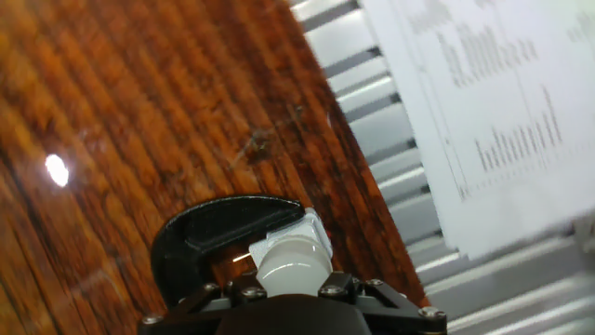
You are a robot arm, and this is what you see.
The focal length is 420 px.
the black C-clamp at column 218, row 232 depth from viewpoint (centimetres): 33.2
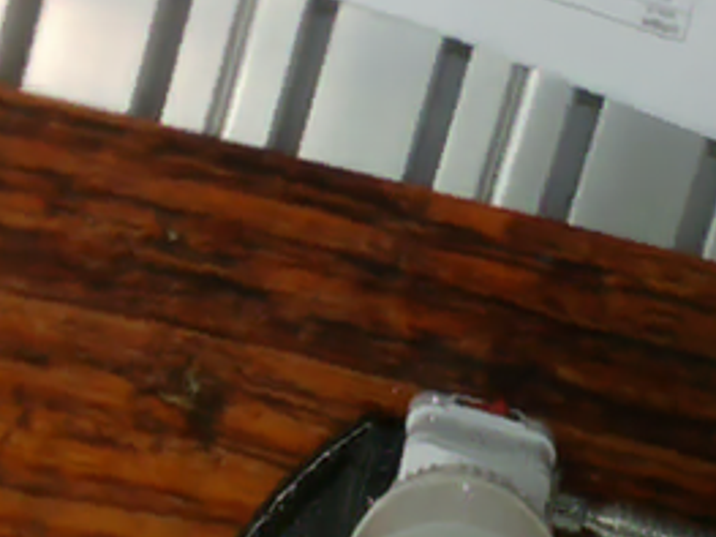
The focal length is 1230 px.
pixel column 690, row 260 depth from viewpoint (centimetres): 34.0
